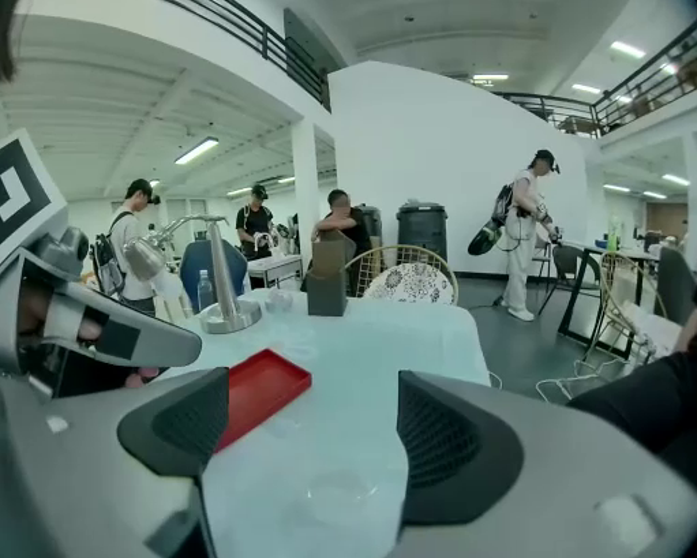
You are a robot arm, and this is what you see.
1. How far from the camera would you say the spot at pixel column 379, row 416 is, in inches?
That's 7.9 in.
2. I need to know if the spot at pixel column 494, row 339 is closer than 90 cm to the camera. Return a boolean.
false
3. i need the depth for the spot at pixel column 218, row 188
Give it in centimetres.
Maybe 395.8 cm.
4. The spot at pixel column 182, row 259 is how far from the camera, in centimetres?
Depth: 94.5 cm.
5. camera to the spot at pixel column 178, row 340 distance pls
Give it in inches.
Around 4.0 in.
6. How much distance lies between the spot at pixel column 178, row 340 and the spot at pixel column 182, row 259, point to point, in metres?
That's roughly 1.198 m.
